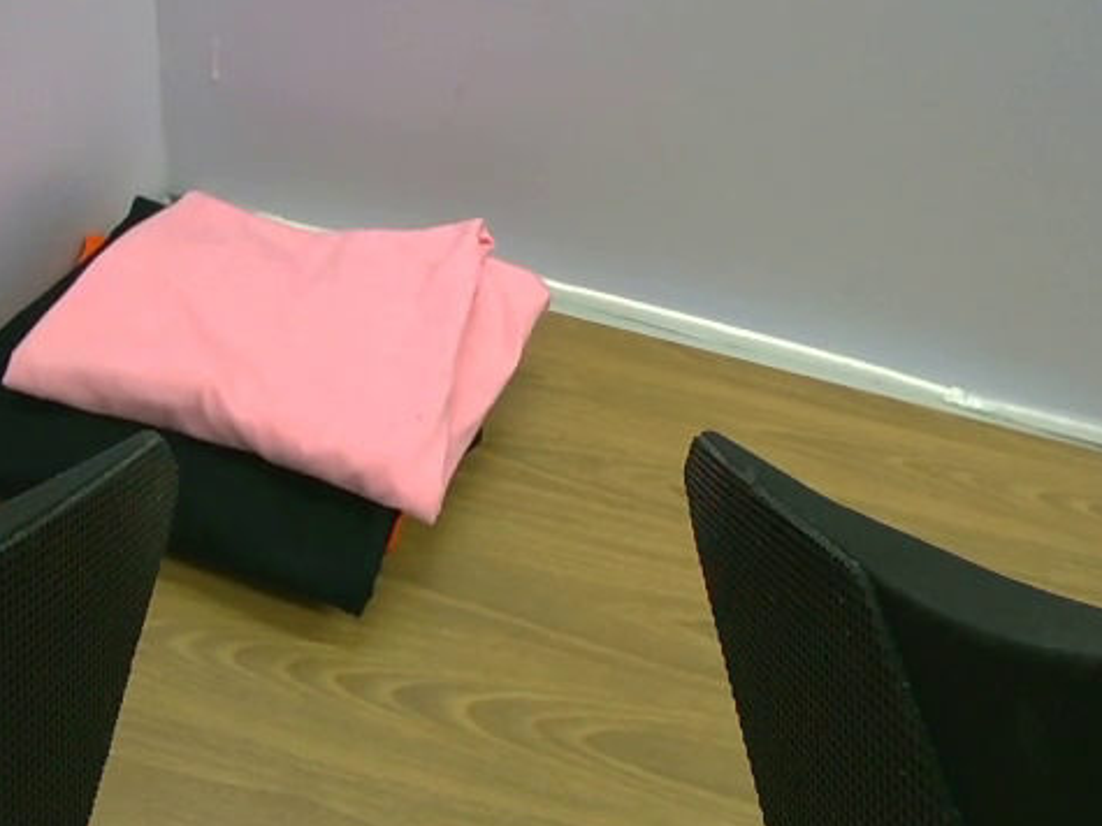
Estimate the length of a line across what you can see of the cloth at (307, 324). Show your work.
True span: about 23.4 cm
Endpoints: (95, 257), (502, 387)
Span in the image = sqrt((502 - 95)^2 + (387 - 257)^2) = 427 px
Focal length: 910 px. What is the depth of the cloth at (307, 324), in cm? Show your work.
Distance = focal length * true span / span in the image = 910 * 23.4 / 427 = 49.9 cm
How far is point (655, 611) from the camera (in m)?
0.484
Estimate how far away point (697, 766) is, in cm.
42.4
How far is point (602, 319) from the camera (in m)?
0.667
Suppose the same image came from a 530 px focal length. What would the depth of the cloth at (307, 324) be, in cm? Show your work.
Distance = focal length * true span / span in the image = 530 * 23.4 / 427 = 29.0 cm
